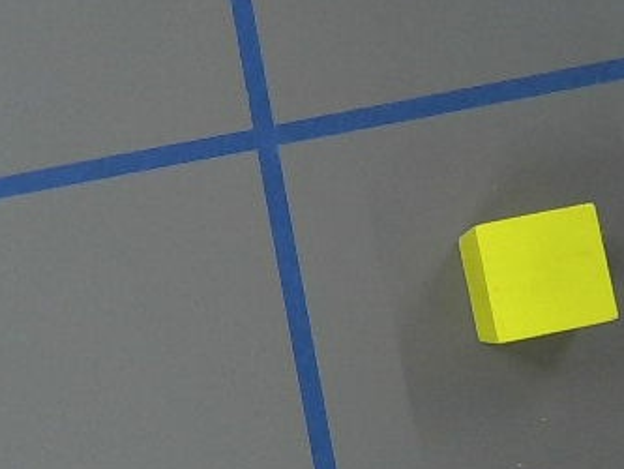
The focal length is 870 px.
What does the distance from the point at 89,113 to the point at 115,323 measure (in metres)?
0.103

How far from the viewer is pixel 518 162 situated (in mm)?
417

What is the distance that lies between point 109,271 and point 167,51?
110 millimetres

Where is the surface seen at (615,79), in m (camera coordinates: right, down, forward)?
(0.146, -0.074, 0.419)

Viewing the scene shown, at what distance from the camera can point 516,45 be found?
422 mm

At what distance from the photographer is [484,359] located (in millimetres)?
410

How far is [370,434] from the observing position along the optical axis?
408mm

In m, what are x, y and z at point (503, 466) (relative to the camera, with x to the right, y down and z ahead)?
(0.089, 0.108, 0.405)

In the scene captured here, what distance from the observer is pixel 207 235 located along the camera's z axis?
1.372 feet

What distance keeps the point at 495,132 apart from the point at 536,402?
0.425 feet

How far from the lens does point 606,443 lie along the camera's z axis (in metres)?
0.404

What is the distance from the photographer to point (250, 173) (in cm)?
42.0

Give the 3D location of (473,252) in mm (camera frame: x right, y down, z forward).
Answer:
(71, 8, 381)

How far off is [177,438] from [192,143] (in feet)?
0.463

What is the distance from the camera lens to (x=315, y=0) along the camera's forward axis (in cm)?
42.7

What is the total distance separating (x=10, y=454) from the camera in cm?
41.1

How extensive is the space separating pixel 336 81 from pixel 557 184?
4.60 inches

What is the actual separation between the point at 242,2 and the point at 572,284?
0.206 meters
